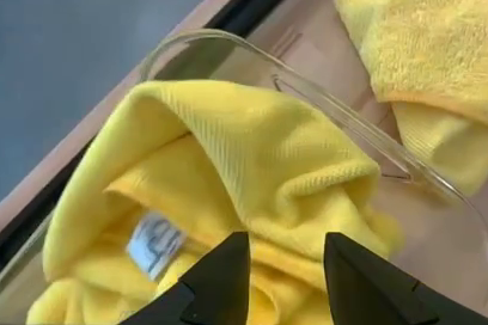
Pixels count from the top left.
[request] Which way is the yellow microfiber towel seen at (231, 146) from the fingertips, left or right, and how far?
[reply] 2.0 cm left
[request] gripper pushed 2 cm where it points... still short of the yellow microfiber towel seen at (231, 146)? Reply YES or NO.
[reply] YES
